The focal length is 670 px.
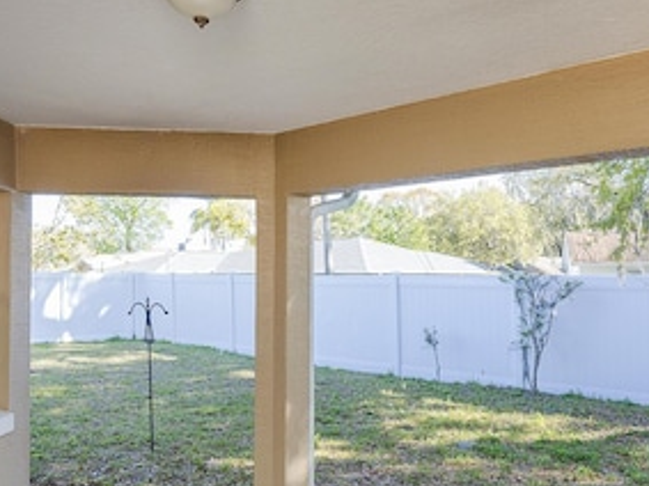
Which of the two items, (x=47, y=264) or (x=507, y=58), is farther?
(x=47, y=264)

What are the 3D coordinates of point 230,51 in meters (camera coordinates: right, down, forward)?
(-0.38, -0.82, 2.99)

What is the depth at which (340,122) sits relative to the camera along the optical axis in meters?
4.19

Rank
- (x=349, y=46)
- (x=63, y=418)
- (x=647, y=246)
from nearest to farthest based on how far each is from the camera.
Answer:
(x=349, y=46), (x=63, y=418), (x=647, y=246)

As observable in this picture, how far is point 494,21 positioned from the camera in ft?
8.25

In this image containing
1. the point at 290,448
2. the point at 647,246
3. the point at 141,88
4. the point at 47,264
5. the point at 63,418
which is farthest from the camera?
the point at 47,264

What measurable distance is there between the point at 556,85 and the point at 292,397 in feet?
8.90

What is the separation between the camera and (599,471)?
5588mm

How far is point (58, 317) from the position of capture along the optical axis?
17886 mm

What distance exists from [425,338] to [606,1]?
8605 millimetres

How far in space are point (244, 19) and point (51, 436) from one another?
6558mm

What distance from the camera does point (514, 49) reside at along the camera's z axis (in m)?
2.80

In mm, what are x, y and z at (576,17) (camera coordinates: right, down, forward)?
(950, -844, 2420)

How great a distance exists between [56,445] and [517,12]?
679 cm

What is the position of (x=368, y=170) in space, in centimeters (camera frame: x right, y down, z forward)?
(28, -43, 401)

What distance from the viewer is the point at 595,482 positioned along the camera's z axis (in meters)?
5.33

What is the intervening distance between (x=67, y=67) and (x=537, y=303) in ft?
22.9

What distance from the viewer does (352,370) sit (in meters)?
11.8

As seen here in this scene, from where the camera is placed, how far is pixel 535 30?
2.58m

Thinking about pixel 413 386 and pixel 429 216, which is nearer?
pixel 413 386

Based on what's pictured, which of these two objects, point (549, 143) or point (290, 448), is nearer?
point (549, 143)

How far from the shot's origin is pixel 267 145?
4.70 m

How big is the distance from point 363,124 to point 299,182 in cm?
67
